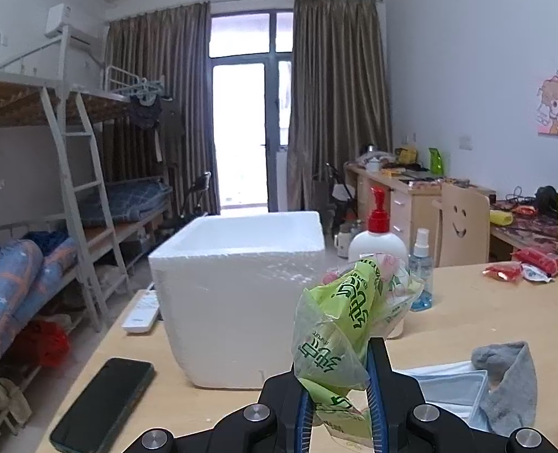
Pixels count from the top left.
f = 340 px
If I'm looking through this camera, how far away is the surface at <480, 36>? 161.5 cm
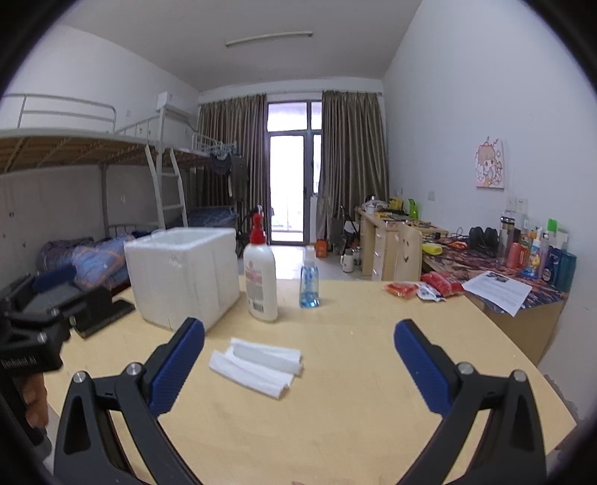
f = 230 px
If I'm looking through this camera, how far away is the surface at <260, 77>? 310.9 cm
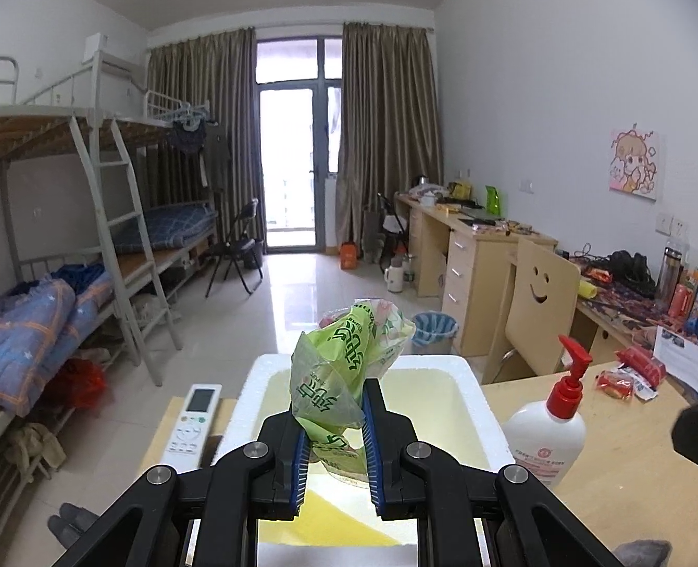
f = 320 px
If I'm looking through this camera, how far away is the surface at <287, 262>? 341.8 cm
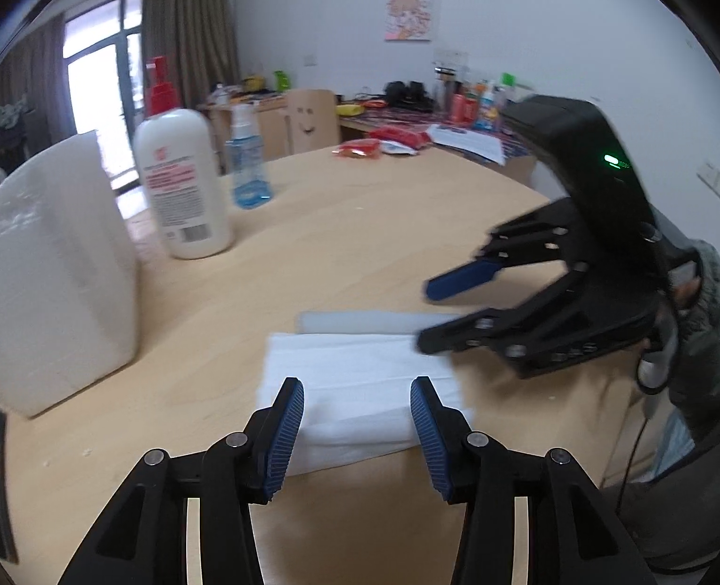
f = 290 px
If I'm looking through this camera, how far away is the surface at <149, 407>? 14.1 cm
